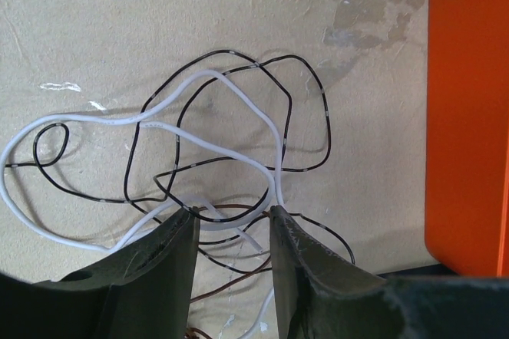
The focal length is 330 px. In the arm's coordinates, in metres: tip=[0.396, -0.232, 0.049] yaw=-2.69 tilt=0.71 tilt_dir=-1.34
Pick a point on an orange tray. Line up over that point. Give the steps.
Orange tray: at (500, 12)
Spot straight below the gripper: (224, 195)
Gap right in the image: about 0.114 m
Gap up in the image: about 0.089 m
Image right, in the arm's axes = (cos(yaw), sin(yaw)) = (cos(-2.69), sin(-2.69)) = (-0.900, -0.436)
Image up, in the arm's axes = (-sin(yaw), cos(yaw)) = (0.436, -0.900)
Move = gap right * image right + gap up * image up = 0.114 * (-0.900, -0.436) + 0.089 * (0.436, -0.900) = (-0.064, -0.130) m
Goal = tip + move = (0.396, -0.232) + (-0.064, -0.130) = (0.332, -0.362) m
Length of the move = sqrt((-0.064)^2 + (-0.130)^2) = 0.145 m
Already lined up (within 0.02 m)? 0.145 >= 0.02, so no
